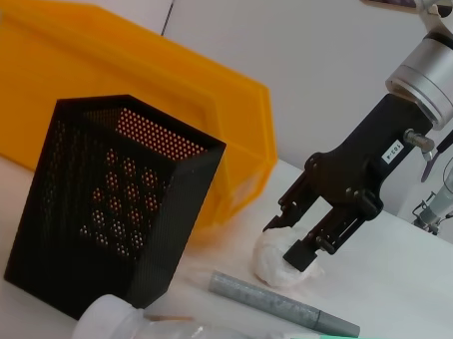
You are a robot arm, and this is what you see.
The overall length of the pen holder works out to 5.1 in.
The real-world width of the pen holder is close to 3.6 in.
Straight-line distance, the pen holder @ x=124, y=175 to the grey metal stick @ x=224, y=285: 5.3 in.
